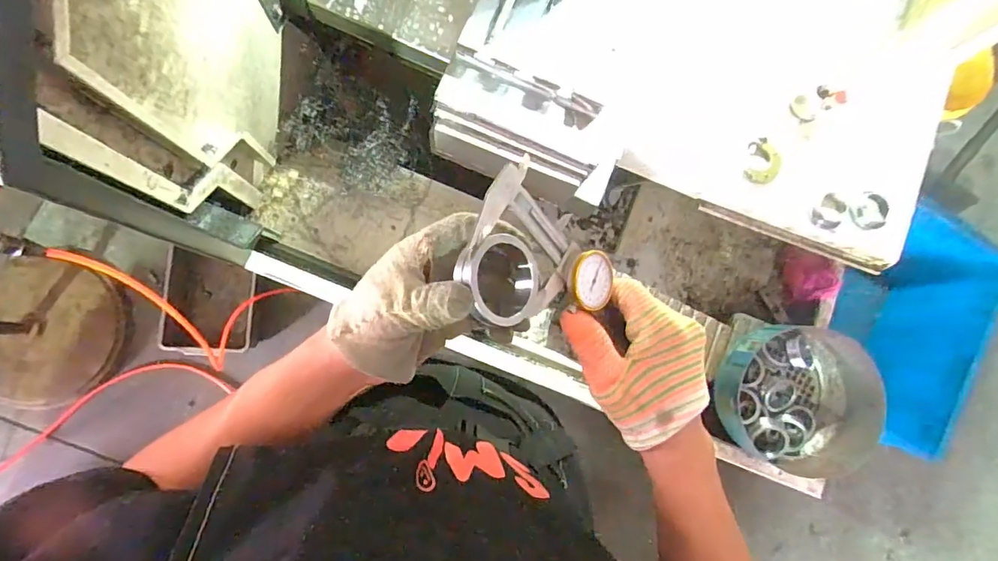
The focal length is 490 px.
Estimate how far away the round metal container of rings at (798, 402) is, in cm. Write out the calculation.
Opposite edges: (712, 401), (886, 401)
Physical size ≈ 24.3 cm
Apparent size = 886 − 712 = 174 px
Depth = focal length × physical size ÷ apparent size = 490 × 24.3 ÷ 174 = 68.4 cm
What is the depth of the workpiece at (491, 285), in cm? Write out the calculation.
Opposite edges: (496, 233), (496, 326)
Physical size ≈ 5.3 cm
Apparent size = 326 − 233 = 93 px
Depth = focal length × physical size ÷ apparent size = 490 × 5.3 ÷ 93 = 27.9 cm
